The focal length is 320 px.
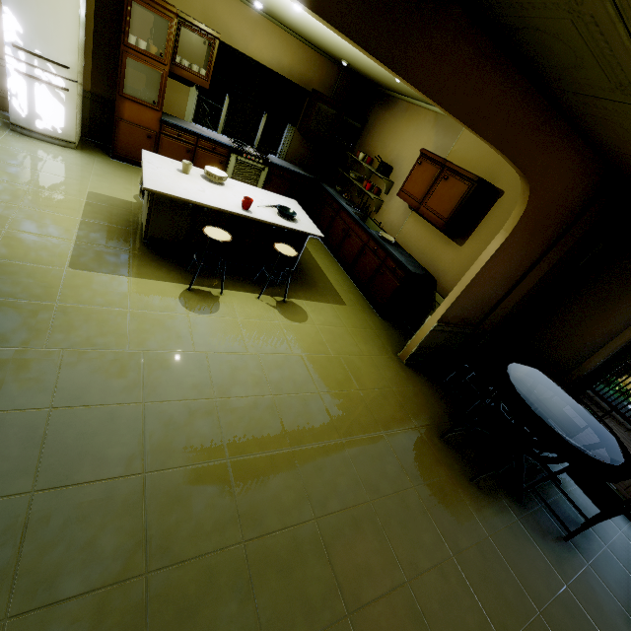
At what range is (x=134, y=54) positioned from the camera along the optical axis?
441cm

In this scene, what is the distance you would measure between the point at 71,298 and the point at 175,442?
5.16ft

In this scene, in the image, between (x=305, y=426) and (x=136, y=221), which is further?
(x=136, y=221)

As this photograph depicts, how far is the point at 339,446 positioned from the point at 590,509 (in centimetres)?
308

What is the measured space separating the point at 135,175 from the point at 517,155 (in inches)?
205

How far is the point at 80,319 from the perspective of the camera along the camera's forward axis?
2506 millimetres

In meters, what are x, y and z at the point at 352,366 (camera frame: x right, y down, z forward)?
(0.42, 0.58, 3.59)

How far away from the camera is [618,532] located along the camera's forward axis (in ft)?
11.0

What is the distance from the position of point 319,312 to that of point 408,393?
1.50m

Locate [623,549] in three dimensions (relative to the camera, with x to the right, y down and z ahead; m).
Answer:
(3.10, 2.36, 3.18)

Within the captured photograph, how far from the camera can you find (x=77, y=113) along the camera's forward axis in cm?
465

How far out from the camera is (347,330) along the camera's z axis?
4137 millimetres

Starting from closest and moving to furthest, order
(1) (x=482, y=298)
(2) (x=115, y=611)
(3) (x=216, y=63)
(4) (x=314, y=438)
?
(2) (x=115, y=611) → (4) (x=314, y=438) → (1) (x=482, y=298) → (3) (x=216, y=63)

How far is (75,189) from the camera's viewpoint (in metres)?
3.93

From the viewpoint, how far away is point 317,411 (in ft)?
9.31

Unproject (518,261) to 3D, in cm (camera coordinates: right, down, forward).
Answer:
(229, -61, 356)

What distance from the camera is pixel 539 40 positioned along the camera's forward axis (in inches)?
63.7

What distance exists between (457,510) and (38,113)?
6.90 m

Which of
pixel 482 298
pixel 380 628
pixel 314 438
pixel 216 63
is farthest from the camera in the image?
pixel 216 63

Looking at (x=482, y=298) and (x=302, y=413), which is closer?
(x=302, y=413)

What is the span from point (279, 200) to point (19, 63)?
143 inches

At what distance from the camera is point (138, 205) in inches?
169

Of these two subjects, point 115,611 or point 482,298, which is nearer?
point 115,611
